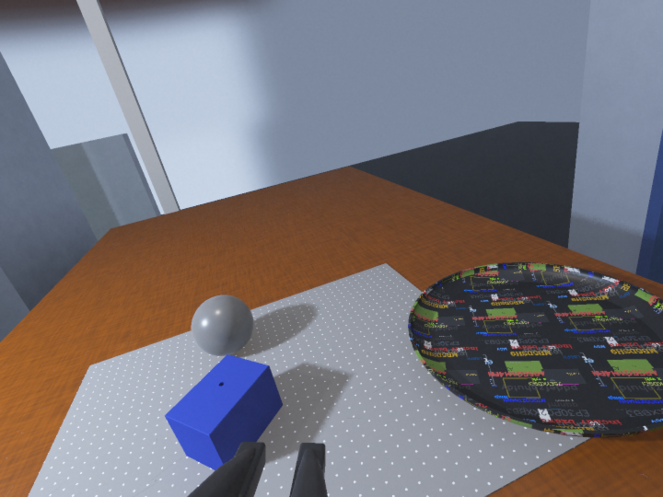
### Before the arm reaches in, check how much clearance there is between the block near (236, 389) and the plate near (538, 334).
127 millimeters

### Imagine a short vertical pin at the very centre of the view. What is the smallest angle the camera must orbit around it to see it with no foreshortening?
24°

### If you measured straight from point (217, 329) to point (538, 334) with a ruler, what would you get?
310 millimeters

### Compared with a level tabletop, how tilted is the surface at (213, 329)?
63°

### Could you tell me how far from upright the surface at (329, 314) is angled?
90°

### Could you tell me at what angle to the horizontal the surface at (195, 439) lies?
90°

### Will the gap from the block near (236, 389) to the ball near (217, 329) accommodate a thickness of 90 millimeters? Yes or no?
no

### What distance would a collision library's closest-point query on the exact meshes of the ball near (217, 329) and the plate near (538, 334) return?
169 millimeters

